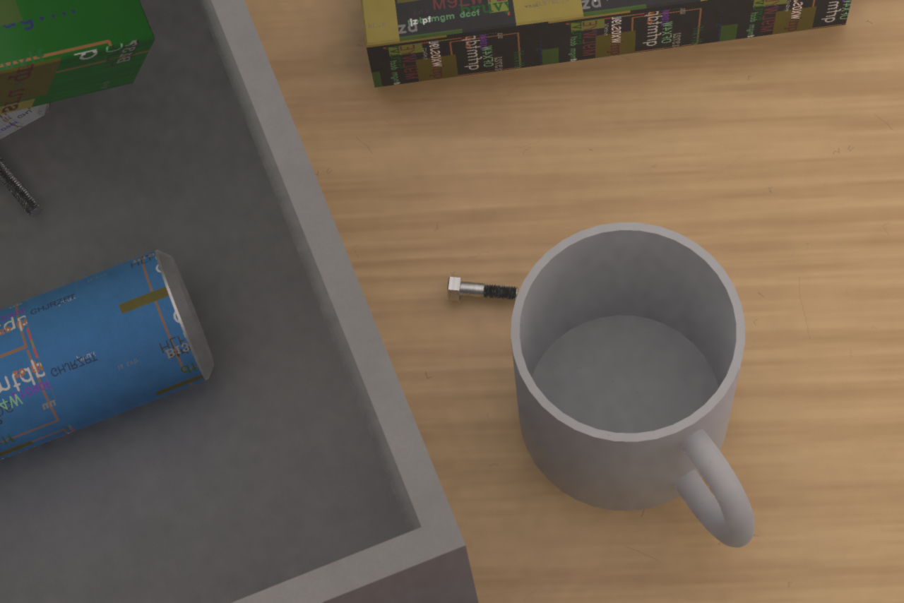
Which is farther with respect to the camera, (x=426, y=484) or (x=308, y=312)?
(x=308, y=312)

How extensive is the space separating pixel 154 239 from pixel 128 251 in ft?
0.038

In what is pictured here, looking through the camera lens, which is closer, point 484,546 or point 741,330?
point 741,330

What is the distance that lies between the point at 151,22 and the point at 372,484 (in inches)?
8.82

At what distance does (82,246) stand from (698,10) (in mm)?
264

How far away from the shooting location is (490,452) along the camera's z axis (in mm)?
788

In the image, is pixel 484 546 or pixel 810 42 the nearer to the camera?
pixel 484 546

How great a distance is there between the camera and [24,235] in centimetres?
82.9

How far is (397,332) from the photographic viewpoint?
0.808m

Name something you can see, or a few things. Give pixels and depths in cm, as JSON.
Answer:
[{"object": "bolt", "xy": [477, 289], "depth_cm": 80.4}]

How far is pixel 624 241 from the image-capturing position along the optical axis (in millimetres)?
730

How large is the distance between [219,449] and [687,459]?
184mm

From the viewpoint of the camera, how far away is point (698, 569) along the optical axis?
0.767 meters

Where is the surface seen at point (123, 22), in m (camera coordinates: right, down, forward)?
(-0.118, -0.100, 0.736)

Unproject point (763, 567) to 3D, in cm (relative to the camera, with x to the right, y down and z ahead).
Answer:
(11.6, 9.9, 76.6)

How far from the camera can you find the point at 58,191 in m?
0.835

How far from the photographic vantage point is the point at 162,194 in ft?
2.730

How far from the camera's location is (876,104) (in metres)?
0.830
